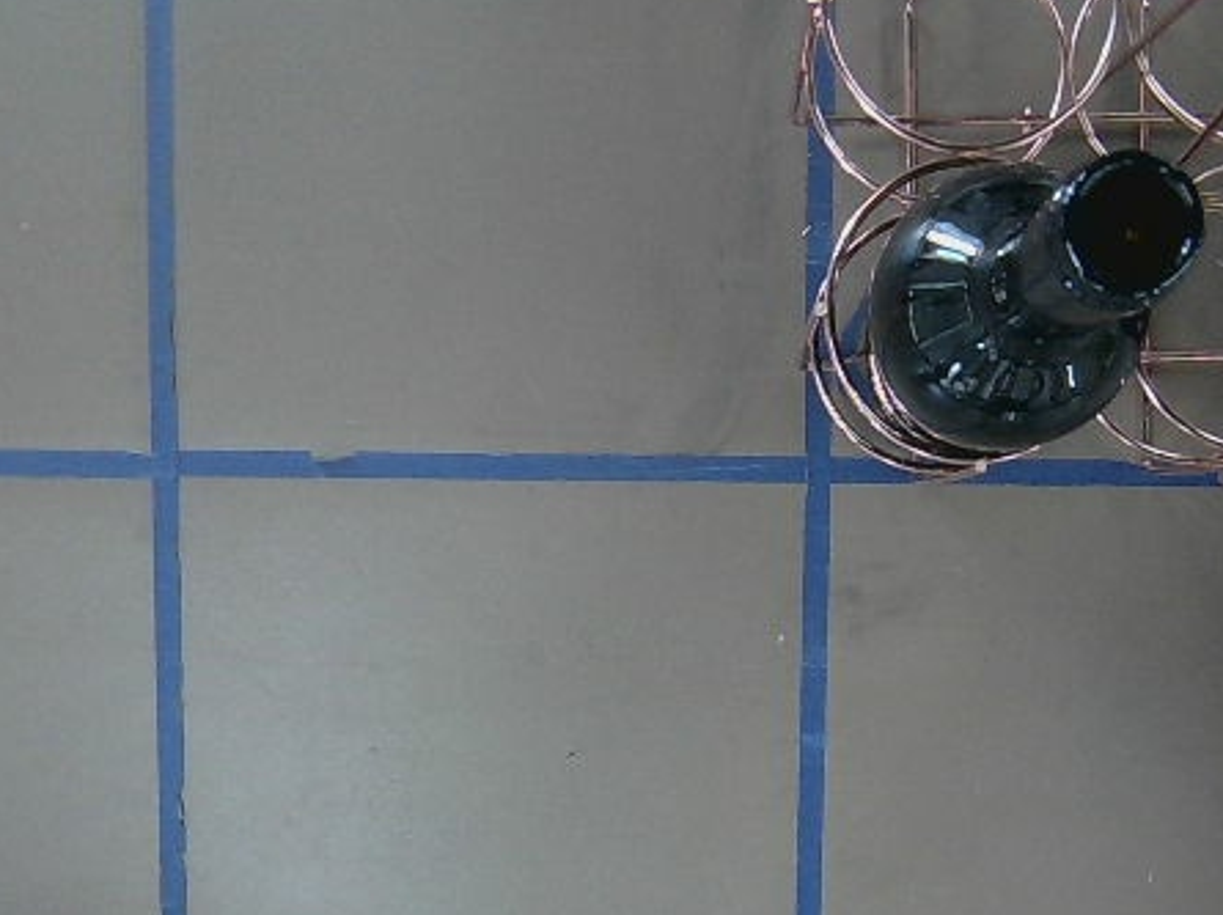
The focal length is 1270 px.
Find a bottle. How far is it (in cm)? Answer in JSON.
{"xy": [1023, 276], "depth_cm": 26.0}
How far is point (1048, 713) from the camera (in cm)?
49.1
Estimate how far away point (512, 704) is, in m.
0.485
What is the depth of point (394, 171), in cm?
46.8
